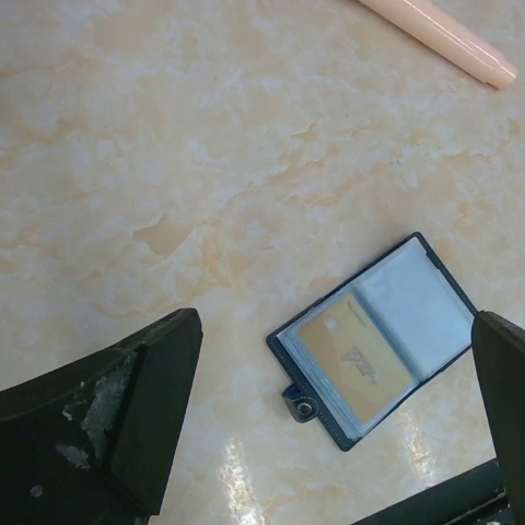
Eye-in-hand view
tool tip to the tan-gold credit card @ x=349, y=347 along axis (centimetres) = 10.1
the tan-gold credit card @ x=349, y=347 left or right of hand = right
